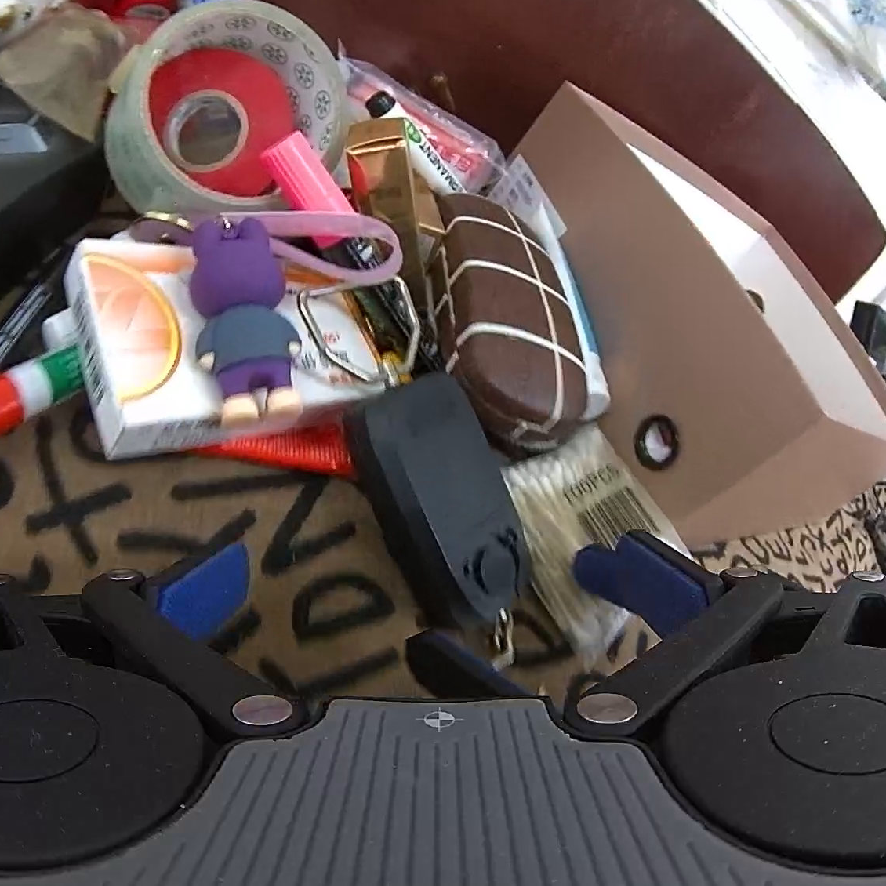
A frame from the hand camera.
Estimate depth: the pink marker.

Approx. 18.5 centimeters

As seen in the photo, which lies farther from the camera: the purple figure keychain or the tan cardboard box?

The tan cardboard box

To grasp the pink marker, what opening width is needed?

Approx. 1.7 centimeters

